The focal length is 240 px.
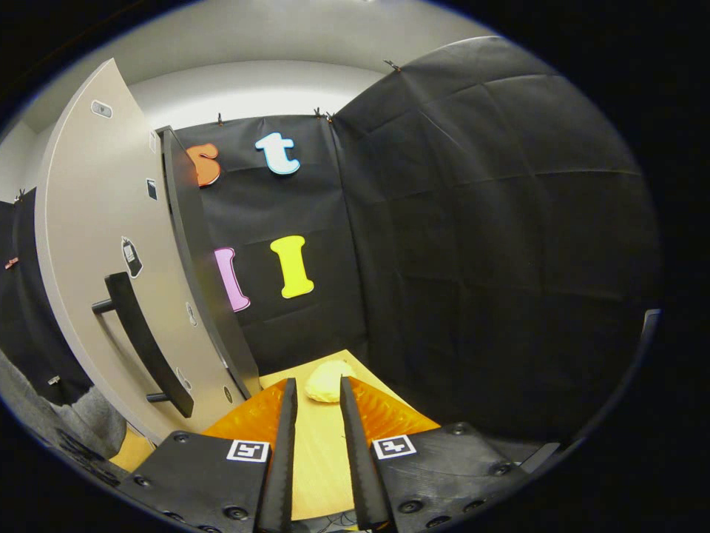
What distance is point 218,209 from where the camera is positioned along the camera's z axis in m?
0.881

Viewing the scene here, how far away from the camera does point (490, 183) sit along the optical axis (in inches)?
22.79

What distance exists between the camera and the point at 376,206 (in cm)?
105.2

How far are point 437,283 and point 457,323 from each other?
0.188 m

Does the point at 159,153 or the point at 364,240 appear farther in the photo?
the point at 364,240

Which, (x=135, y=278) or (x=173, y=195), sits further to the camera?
(x=173, y=195)

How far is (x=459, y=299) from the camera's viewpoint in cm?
77.7

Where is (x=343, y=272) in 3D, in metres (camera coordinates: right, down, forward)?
(-0.057, 0.032, 1.202)

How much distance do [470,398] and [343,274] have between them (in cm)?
90.7

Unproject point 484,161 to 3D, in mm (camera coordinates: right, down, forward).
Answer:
(404, -351, 567)

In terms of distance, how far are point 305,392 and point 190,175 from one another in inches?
31.75

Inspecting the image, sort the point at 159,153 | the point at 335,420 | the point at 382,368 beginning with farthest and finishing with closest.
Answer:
the point at 382,368, the point at 335,420, the point at 159,153

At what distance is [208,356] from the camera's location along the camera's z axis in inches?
13.19

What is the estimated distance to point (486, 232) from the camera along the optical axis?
64.2 cm

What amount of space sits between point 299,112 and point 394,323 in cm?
142.1

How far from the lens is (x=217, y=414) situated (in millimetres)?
240

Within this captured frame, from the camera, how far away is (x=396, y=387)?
114.3 cm
